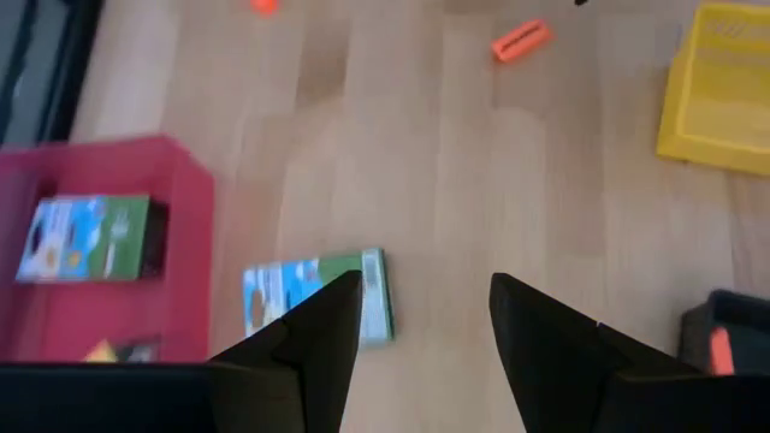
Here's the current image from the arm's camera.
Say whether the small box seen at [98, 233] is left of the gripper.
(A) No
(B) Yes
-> B
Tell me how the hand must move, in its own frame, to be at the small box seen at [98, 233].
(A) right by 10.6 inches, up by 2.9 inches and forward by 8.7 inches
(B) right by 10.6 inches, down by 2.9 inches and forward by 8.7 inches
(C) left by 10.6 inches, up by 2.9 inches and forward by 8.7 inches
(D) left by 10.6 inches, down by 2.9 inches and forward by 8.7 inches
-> D
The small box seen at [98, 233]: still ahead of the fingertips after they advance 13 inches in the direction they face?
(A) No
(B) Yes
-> A
